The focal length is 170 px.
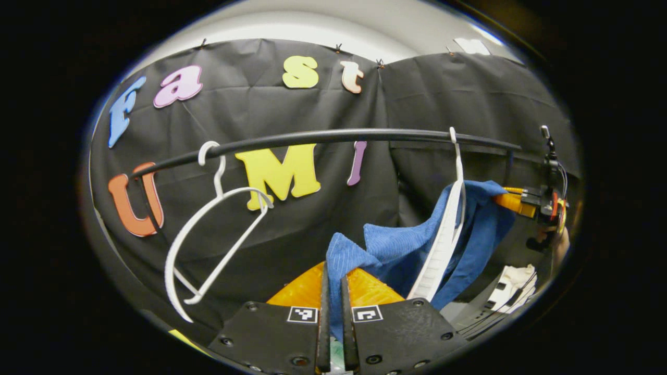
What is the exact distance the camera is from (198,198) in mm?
444

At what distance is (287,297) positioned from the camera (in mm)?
77

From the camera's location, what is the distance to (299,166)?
65.1cm

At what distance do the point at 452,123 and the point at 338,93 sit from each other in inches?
22.96

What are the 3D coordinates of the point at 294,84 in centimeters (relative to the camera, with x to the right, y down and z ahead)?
(-15.6, -51.5, 55.1)

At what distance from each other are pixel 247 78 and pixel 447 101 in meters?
0.899

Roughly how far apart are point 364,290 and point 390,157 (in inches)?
38.45

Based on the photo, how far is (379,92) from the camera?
84.6 centimetres

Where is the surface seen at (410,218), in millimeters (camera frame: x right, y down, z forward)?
(543, 207, 1032)

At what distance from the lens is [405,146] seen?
2.930 feet

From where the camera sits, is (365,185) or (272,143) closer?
(272,143)

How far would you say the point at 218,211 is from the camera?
1.624 feet

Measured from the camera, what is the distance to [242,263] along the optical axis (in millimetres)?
579

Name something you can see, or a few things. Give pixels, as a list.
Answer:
- bare white hanger (208,245)
- blue garment (396,245)

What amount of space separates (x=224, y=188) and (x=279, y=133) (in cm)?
31.6

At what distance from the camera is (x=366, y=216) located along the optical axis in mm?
969

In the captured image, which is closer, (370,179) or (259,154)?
(259,154)

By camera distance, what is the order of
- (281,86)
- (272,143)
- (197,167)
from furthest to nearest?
(281,86) → (197,167) → (272,143)
